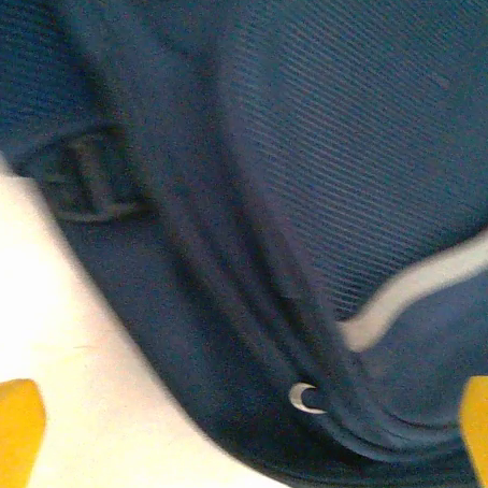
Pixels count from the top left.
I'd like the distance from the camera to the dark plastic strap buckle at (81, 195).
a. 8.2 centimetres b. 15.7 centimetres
b.
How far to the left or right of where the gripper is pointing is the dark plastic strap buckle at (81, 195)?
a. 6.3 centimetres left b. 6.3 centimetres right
a.
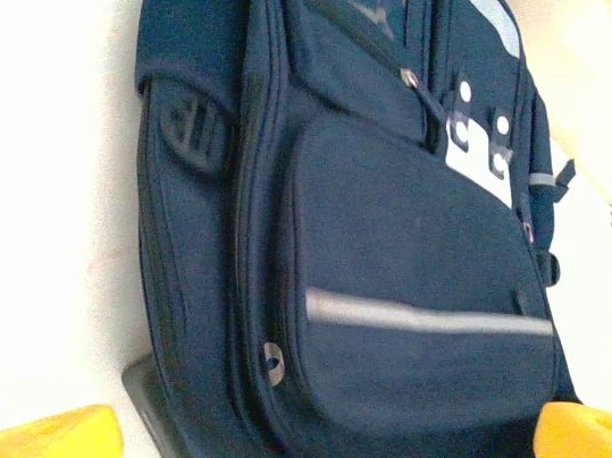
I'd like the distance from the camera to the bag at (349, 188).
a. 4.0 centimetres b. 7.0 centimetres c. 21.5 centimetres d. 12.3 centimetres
c.
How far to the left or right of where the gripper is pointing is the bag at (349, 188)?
1.1 centimetres right
